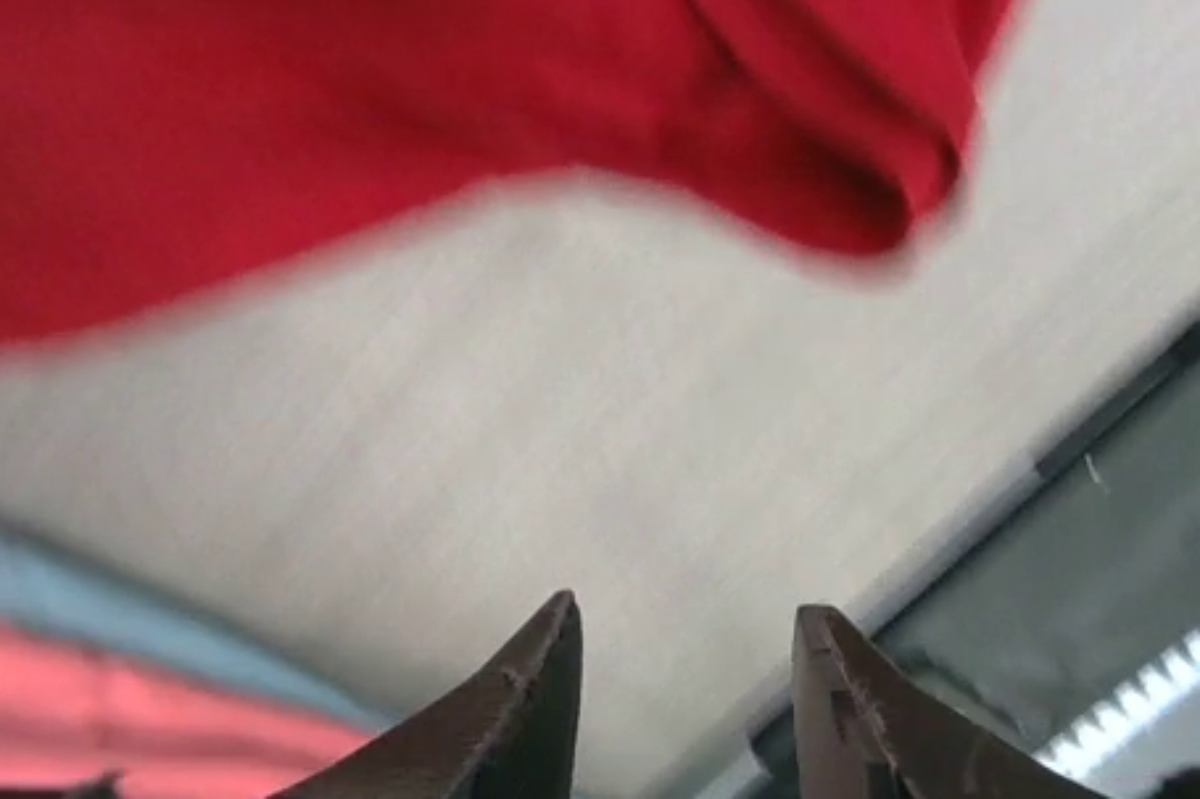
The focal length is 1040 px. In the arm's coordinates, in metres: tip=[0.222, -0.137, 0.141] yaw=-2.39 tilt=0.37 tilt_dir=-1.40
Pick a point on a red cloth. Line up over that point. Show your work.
Red cloth: pixel (167, 67)
Spot straight below the gripper: (585, 281)
Error right in the picture ≈ -0.081 m
Error up in the picture ≈ 0.055 m
Picture right, in the arm's axes = (cos(yaw), sin(yaw)) = (cos(-2.39), sin(-2.39)) = (-0.731, -0.683)
Picture up, in the arm's axes = (-sin(yaw), cos(yaw)) = (0.683, -0.731)
Move = error right * picture right + error up * picture up = -0.081 * (-0.731, -0.683) + 0.055 * (0.683, -0.731) = (0.097, 0.015) m
Goal = tip + move = (0.222, -0.137) + (0.097, 0.015) = (0.319, -0.122) m
Length of the move = sqrt(0.097^2 + 0.015^2) = 0.098 m
Lined up before moving (within 0.02 m)? 0.098 >= 0.02, so no
